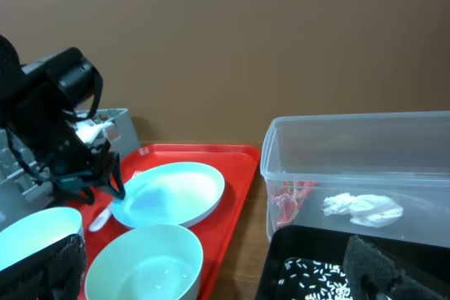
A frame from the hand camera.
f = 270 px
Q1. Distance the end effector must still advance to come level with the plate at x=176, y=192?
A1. Close to 0.323 metres.

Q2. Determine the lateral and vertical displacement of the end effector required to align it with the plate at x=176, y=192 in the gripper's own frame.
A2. Move the gripper 0.069 metres to the left and 0.191 metres down.

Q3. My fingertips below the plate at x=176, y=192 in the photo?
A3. Yes.

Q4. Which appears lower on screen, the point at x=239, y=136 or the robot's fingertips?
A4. In the image, the robot's fingertips appear lower than the point at x=239, y=136.

